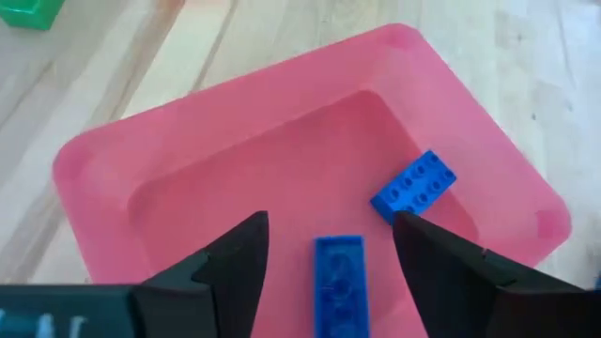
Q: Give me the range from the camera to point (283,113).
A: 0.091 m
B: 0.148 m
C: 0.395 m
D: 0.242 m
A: D
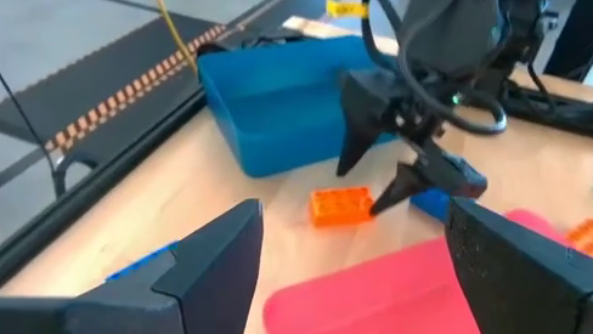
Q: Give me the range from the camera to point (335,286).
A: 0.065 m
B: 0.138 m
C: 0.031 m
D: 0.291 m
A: D
